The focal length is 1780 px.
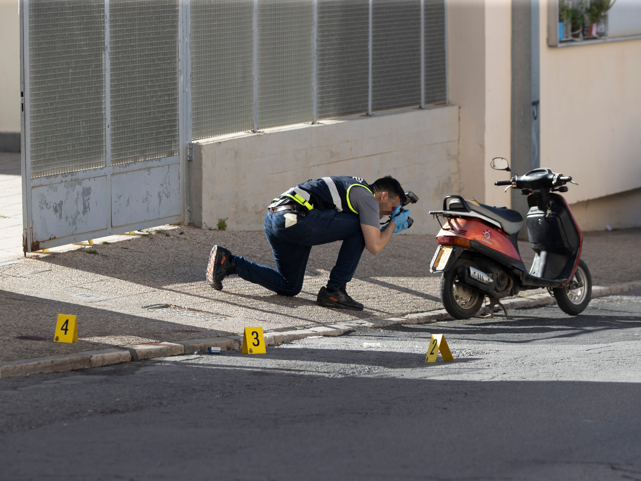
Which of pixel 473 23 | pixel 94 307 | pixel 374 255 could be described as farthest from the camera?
pixel 473 23

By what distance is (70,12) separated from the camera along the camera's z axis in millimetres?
18906

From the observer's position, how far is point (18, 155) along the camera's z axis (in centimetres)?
3390

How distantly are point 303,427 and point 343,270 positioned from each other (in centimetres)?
720

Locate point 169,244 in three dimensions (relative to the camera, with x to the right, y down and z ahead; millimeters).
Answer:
(-1743, 42, 20568)

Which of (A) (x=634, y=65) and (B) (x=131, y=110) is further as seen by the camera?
(A) (x=634, y=65)

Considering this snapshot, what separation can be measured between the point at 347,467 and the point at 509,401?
8.46 ft

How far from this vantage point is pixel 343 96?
2678 centimetres

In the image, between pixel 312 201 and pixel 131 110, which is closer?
pixel 312 201

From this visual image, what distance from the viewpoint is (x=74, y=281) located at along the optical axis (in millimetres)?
17189

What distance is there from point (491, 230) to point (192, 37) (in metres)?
6.53

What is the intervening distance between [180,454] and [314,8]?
1757 cm

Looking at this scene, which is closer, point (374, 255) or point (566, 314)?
point (566, 314)

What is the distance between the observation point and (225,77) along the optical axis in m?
23.0

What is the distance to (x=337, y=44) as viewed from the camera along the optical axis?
26408 millimetres

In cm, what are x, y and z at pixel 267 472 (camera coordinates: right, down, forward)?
(-24, 105, 806)

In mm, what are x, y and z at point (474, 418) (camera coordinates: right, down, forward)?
(855, 989, 9865)

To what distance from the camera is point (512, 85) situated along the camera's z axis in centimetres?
2949

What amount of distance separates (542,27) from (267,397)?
19663 mm

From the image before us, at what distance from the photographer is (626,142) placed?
33.8m

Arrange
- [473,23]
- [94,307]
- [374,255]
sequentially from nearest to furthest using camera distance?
1. [94,307]
2. [374,255]
3. [473,23]

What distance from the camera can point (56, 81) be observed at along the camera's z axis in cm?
1880

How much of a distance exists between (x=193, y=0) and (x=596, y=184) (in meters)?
13.0
